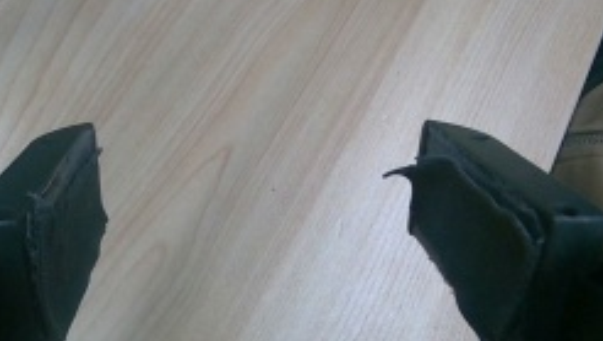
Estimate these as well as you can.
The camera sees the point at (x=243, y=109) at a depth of 9.0 in.
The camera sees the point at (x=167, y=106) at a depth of 8.7 in.
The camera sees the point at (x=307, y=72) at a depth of 9.5 in.
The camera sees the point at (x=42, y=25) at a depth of 8.7 in.
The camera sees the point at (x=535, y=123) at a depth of 10.2 in.
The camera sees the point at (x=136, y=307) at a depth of 7.6 in.
